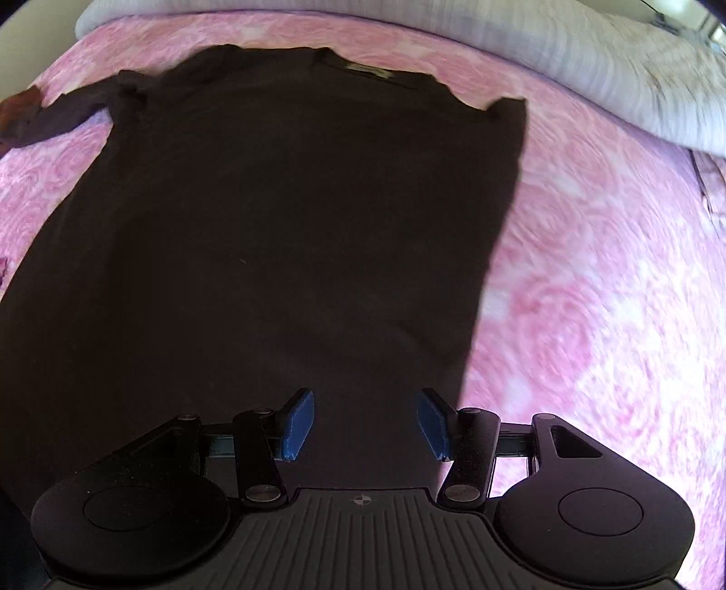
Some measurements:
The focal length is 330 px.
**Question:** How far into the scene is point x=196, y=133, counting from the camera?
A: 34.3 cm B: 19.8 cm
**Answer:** A

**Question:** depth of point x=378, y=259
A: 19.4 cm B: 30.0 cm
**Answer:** B

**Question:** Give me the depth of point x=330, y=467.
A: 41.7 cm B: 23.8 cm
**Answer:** B

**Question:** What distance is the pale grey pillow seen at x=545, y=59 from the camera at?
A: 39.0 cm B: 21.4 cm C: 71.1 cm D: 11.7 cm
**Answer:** A

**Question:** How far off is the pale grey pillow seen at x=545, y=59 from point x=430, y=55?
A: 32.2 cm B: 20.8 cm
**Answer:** B

